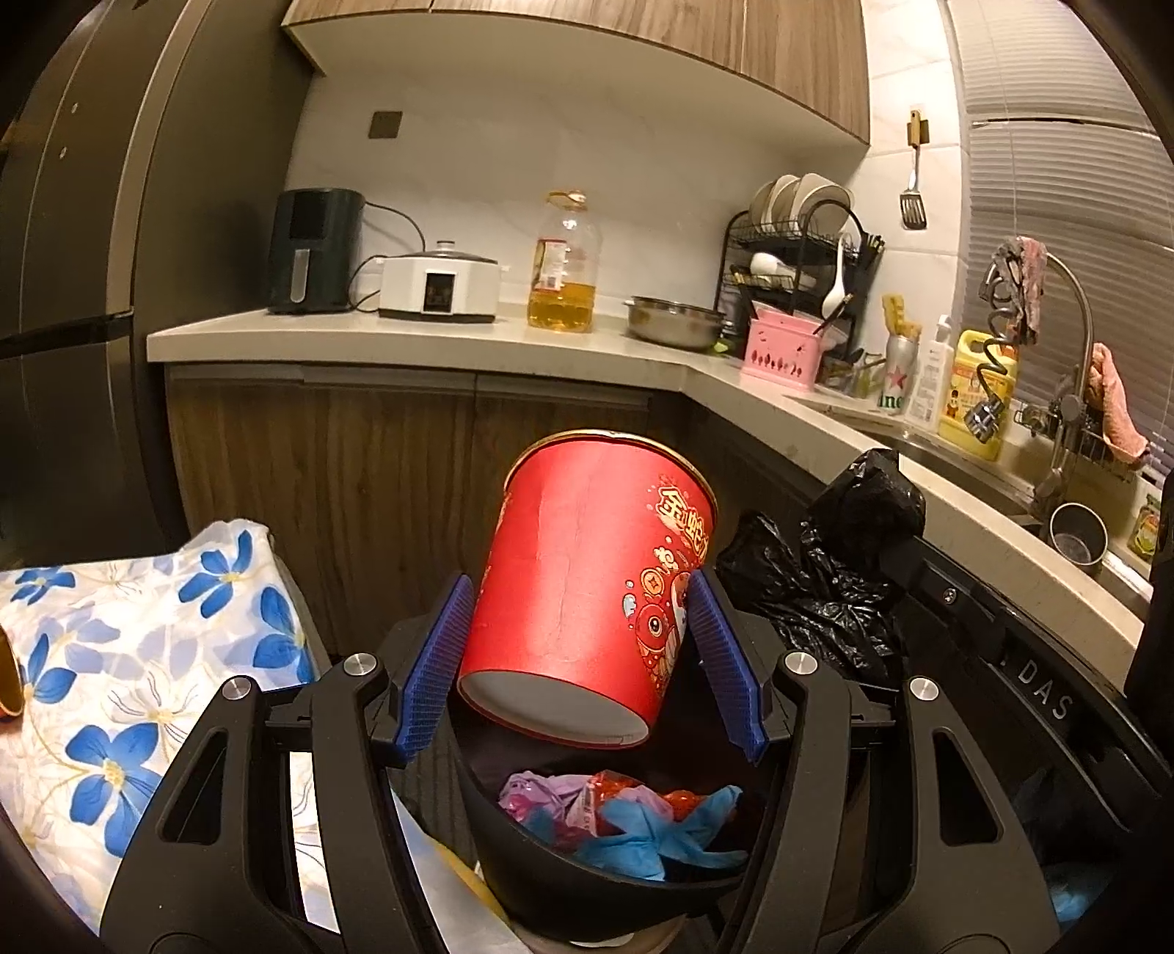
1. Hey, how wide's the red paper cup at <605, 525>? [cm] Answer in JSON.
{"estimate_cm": 5.4}
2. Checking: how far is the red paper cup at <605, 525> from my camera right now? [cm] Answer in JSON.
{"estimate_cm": 11.7}
